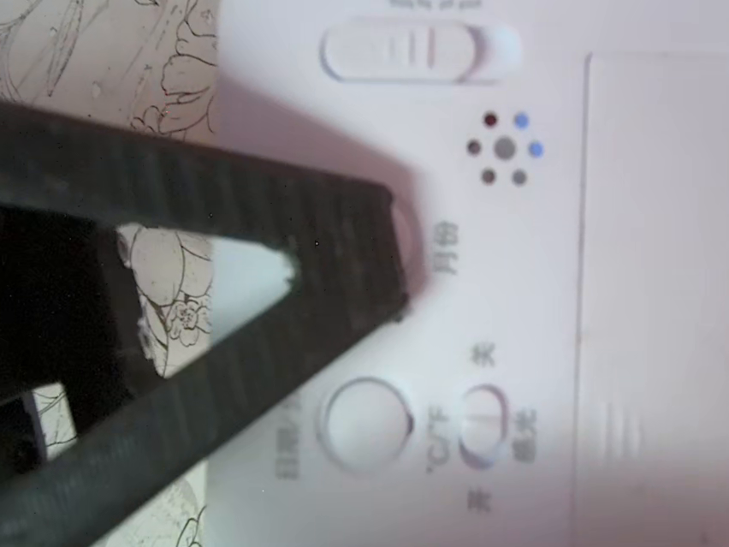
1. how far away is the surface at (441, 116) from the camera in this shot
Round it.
0.08 m.
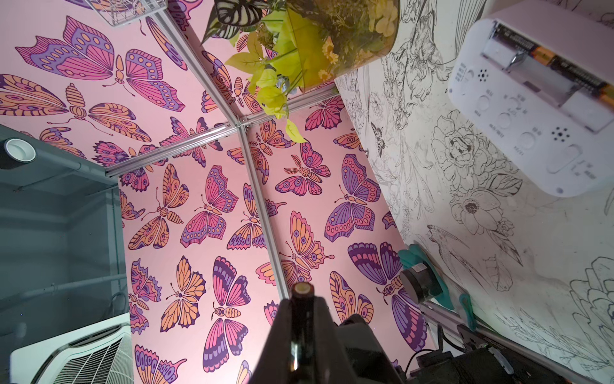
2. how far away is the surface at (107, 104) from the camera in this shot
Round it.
0.62 m.
